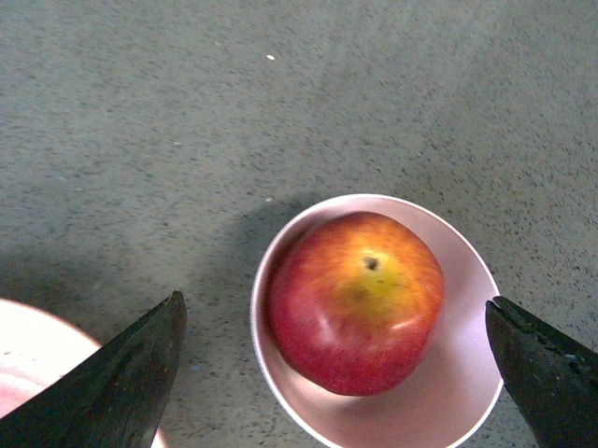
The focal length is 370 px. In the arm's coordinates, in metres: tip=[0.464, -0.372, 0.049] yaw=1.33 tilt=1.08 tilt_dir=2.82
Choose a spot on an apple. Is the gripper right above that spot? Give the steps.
Apple: at (356, 293)
Where the gripper would land: (297, 353)
Offset right in the image ≈ 0.019 m
Offset up in the image ≈ 0.019 m
Image right, in the arm's axes = (cos(yaw), sin(yaw)) = (cos(1.33), sin(1.33)) = (0.238, 0.971)
Image up, in the arm's axes = (-sin(yaw), cos(yaw)) = (-0.971, 0.238)
Move = offset right * image right + offset up * image up = 0.019 * (0.238, 0.971) + 0.019 * (-0.971, 0.238) = (-0.014, 0.023) m
New position = tip + move = (0.464, -0.372) + (-0.014, 0.023) = (0.450, -0.349) m
Length of the move = sqrt((-0.014)^2 + 0.023^2) = 0.027 m
Lined up (within 0.02 m)? 0.027 >= 0.02, so no
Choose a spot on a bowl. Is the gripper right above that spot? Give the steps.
Bowl: at (445, 400)
Where the gripper would land: (297, 353)
Offset right in the image ≈ 0.067 m
Offset up in the image ≈ -0.013 m
Image right, in the arm's axes = (cos(yaw), sin(yaw)) = (cos(1.33), sin(1.33)) = (0.238, 0.971)
Image up, in the arm's axes = (-sin(yaw), cos(yaw)) = (-0.971, 0.238)
Move = offset right * image right + offset up * image up = 0.067 * (0.238, 0.971) + (-0.013) * (-0.971, 0.238) = (0.029, 0.062) m
New position = tip + move = (0.464, -0.372) + (0.029, 0.062) = (0.493, -0.310) m
Length of the move = sqrt(0.029^2 + 0.062^2) = 0.068 m
Lined up (within 0.02 m)? 0.068 >= 0.02, so no
